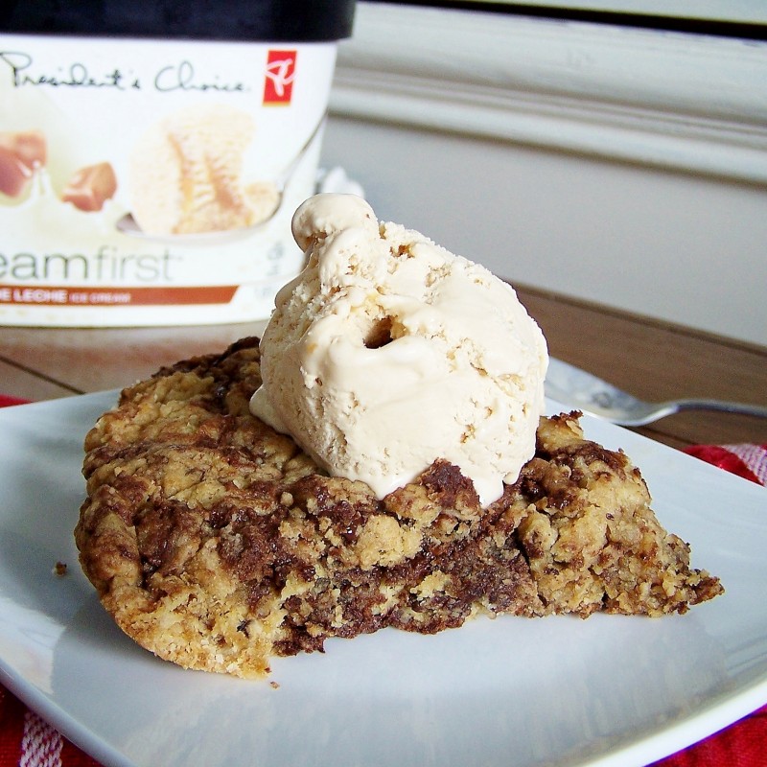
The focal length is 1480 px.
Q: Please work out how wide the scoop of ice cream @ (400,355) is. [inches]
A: roughly 2.5 inches
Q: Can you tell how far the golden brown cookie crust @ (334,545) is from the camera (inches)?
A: roughly 10.6 inches
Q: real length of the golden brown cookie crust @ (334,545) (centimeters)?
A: roughly 12.0 centimeters
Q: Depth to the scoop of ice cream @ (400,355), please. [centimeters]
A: roughly 27.6 centimeters
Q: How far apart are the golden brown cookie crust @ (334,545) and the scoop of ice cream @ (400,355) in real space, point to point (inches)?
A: roughly 1.5 inches
